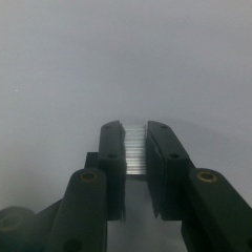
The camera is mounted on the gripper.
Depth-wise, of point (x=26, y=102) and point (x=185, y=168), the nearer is point (x=185, y=168).
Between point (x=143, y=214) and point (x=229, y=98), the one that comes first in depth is point (x=143, y=214).
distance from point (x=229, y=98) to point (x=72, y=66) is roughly 9 centimetres
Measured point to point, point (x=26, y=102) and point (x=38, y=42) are 4 centimetres apart.
